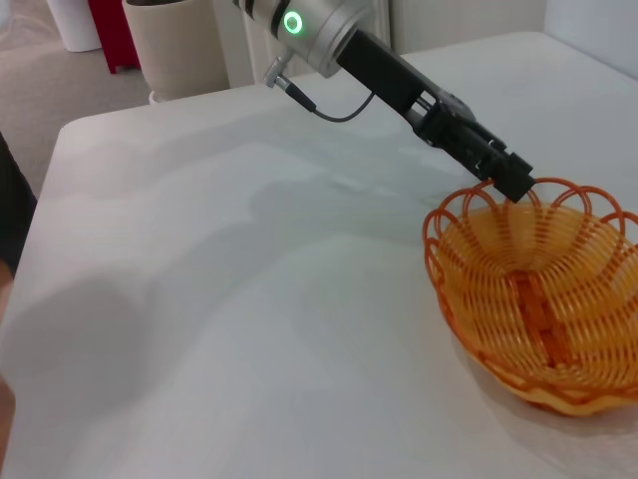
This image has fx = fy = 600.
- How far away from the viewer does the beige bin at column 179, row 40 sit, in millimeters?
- 1644 millimeters
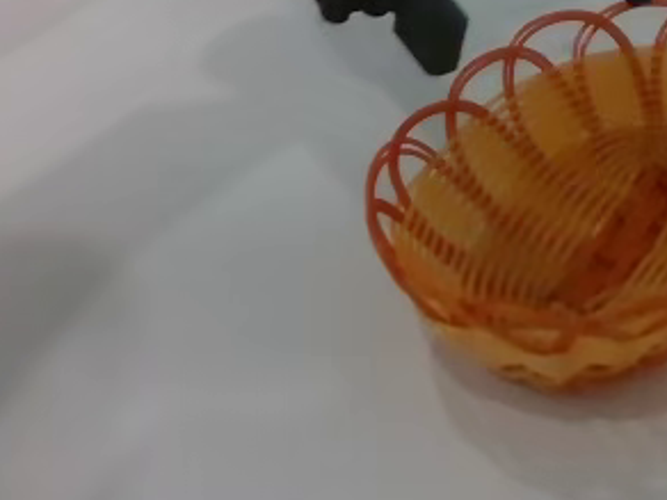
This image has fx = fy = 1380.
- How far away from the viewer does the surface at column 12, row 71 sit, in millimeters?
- 587 millimeters
